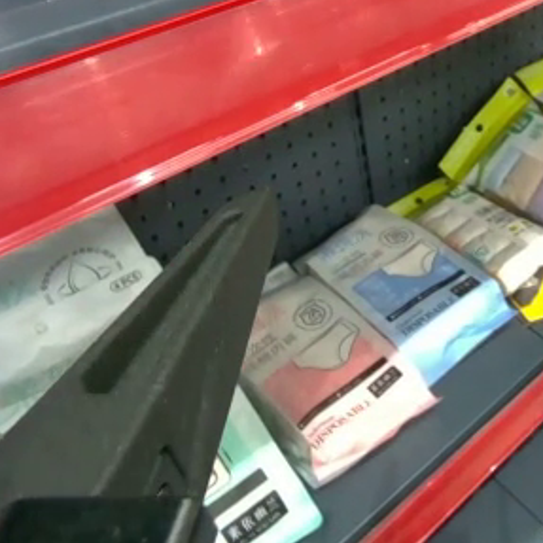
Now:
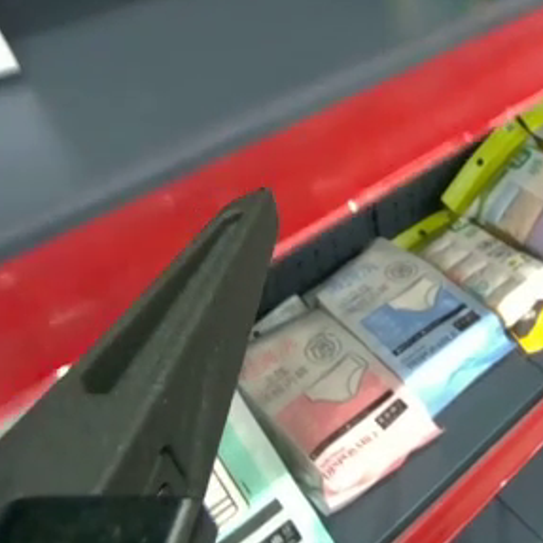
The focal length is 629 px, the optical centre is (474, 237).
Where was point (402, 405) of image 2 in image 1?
[396, 373]
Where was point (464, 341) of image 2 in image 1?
[462, 307]
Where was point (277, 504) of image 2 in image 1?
[261, 474]
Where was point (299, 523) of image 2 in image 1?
[285, 494]
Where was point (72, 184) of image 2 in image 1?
out of view
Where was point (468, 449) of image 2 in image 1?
[467, 419]
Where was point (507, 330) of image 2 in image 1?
[508, 297]
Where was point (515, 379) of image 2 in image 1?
[517, 347]
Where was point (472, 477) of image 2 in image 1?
[470, 450]
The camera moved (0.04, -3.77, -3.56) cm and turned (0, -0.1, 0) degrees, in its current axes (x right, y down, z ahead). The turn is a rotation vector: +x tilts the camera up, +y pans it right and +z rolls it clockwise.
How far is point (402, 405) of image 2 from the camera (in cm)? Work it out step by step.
Match in image 1: (396, 373)
Lens distortion: small
With the camera's turn undone = (396, 373) rotated by (0, 0.1, 0) degrees = (397, 373)
Shift in y = 373 - 405 = -32 px
Pixels from centre = 373 - 237 = 136 px
Depth = (focal length * move down - pixels from centre * move ahead) / shift = (629 * (-3.77) - 136 * (-3.56)) / (-32) = (-2371.33 - (-484.16)) / (-32) = -1887.17 / (-32) = 59.0 cm
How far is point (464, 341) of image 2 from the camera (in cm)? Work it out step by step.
Match in image 1: (462, 307)
Lens distortion: small
With the camera's turn undone = (462, 307) rotated by (0, 0.1, 0) degrees = (463, 307)
Shift in y = 307 - 341 = -34 px
Pixels from centre = 307 - 237 = 70 px
Depth = (focal length * move down - pixels from centre * move ahead) / shift = (629 * (-3.77) - 70 * (-3.56)) / (-34) = (-2371.33 - (-249.2)) / (-34) = -2122.13 / (-34) = 62.4 cm
